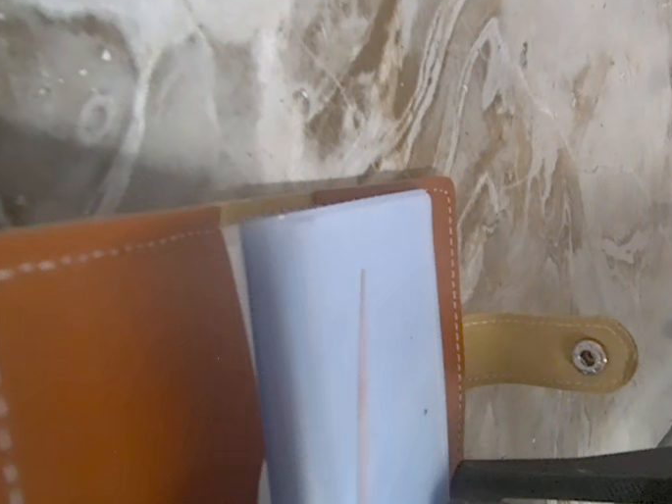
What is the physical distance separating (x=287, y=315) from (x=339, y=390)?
0.023m

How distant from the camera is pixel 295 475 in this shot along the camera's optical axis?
0.132 metres

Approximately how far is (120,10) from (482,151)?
0.132 meters

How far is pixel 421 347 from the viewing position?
0.564 feet

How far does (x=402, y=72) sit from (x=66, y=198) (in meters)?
0.103

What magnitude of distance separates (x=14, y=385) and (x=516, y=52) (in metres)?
0.215

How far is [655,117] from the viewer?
0.382 meters

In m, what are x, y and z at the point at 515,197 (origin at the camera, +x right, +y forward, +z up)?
(0.065, 0.238, 0.017)

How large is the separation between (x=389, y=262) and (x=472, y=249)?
6.3cm

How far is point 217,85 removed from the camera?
13.4cm

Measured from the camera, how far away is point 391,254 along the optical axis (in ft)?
0.524

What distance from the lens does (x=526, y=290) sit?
0.806 feet

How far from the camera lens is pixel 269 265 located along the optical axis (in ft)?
0.425

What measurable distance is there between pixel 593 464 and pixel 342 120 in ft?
0.366

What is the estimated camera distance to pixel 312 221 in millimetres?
136

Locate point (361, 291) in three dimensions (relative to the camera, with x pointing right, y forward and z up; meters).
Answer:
(0.006, 0.150, -0.009)

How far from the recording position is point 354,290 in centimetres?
14.7

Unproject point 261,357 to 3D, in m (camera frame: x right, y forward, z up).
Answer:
(-0.014, 0.130, -0.020)
